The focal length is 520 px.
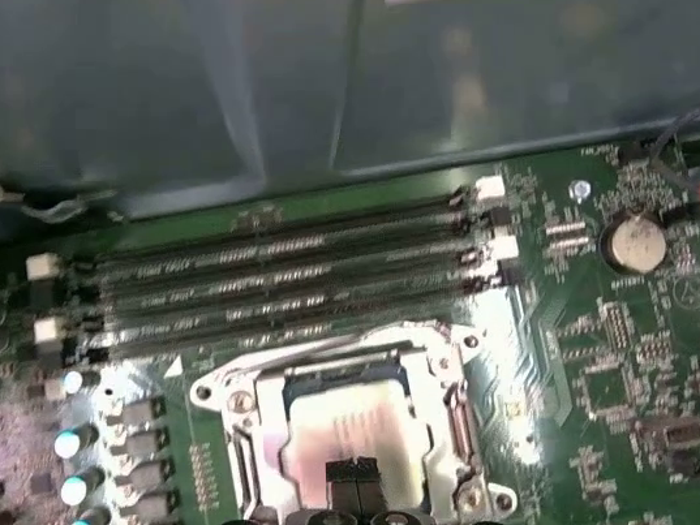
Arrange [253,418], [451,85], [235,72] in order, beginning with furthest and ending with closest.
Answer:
[253,418] → [451,85] → [235,72]

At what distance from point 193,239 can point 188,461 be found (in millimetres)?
76

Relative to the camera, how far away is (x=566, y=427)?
0.183m

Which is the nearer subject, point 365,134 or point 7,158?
point 7,158

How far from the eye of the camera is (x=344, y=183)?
18.5 cm

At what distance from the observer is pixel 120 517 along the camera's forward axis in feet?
0.540

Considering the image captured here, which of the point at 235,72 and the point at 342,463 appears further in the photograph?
the point at 342,463

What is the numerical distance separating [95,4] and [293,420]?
0.428ft

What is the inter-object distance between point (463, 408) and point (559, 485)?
0.045 meters

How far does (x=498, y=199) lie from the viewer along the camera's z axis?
0.174 meters

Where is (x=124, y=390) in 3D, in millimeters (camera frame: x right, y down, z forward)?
(-77, 44, 171)

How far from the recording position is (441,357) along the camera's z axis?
17.6cm

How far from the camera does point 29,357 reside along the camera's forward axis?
16.9 cm

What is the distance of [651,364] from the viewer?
189 mm

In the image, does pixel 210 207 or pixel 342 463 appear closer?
pixel 342 463

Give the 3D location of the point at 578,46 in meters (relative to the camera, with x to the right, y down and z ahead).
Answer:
(0.051, -0.048, 0.119)

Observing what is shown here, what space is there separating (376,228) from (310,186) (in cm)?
2.7

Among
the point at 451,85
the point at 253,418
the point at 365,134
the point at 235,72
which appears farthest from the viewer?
the point at 253,418

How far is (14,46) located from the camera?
0.080 metres

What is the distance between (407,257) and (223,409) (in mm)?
82

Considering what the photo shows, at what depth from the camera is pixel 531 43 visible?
0.114 metres

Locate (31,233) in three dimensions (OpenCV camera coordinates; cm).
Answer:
(-10.8, -1.0, 17.0)

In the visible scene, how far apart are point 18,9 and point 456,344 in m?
0.149
